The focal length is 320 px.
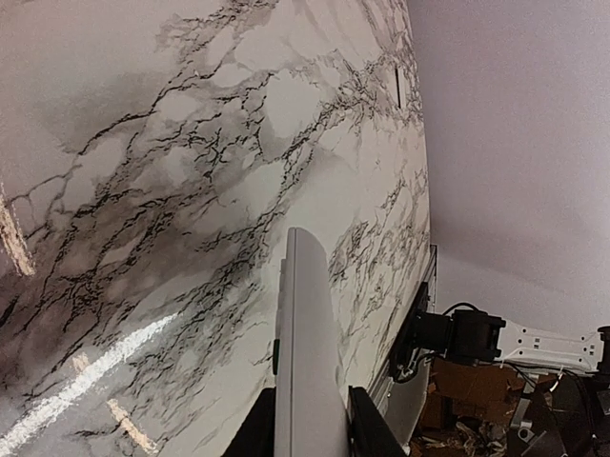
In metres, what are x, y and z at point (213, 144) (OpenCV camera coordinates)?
(-0.046, -0.044, 0.146)

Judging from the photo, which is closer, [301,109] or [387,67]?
[301,109]

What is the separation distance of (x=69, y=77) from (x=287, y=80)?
0.134 metres

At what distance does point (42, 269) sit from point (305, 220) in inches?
6.45

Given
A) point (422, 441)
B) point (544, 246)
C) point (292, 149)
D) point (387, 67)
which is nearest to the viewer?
point (292, 149)

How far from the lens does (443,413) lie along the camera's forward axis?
8.465ft

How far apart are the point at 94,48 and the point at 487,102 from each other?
22.81 inches

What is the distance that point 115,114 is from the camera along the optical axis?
10.1 centimetres

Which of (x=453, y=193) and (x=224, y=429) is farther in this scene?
(x=453, y=193)

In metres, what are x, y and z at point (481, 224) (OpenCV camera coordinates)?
(0.345, -0.022, 0.587)

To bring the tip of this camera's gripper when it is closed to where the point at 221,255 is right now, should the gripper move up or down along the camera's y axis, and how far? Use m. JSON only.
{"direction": "up", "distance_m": 0.043}

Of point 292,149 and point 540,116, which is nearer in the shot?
point 292,149

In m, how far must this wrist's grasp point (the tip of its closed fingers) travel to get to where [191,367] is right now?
0.078

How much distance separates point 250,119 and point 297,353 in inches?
5.03

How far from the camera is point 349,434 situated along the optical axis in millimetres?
72

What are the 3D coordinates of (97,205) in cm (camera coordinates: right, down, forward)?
(-7.8, -1.1, 10.0)

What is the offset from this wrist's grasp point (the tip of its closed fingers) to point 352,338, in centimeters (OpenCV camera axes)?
(4.0, 5.0, 21.5)

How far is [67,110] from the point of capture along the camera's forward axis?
0.275 ft

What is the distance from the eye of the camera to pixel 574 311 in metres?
0.543

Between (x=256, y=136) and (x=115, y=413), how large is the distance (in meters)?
0.155

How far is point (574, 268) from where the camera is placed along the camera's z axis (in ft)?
1.685

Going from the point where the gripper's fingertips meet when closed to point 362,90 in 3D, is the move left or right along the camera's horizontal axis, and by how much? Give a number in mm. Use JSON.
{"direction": "right", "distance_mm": 48}

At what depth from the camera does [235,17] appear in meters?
0.143

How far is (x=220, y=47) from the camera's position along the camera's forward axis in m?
0.139

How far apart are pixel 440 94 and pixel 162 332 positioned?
22.44 inches

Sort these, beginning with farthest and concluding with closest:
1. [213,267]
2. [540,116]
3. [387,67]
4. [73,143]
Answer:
[540,116] → [387,67] → [213,267] → [73,143]

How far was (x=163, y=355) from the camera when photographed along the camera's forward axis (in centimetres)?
12.8
